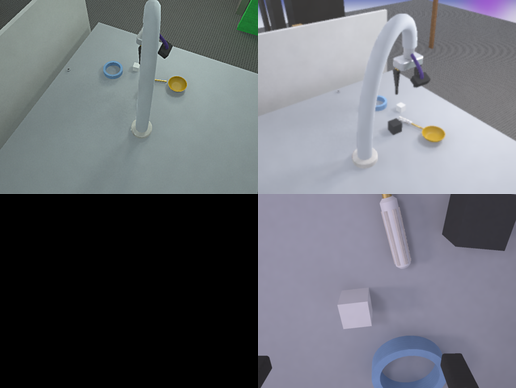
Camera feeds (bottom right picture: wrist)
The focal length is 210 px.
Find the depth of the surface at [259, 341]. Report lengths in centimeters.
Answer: 26cm
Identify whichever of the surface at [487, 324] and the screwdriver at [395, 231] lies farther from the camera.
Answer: The surface at [487, 324]
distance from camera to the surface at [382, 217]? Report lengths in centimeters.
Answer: 19cm
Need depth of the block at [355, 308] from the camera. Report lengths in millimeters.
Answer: 212mm
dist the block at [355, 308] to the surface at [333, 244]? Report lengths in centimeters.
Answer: 7cm
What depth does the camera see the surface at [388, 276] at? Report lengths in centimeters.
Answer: 23cm
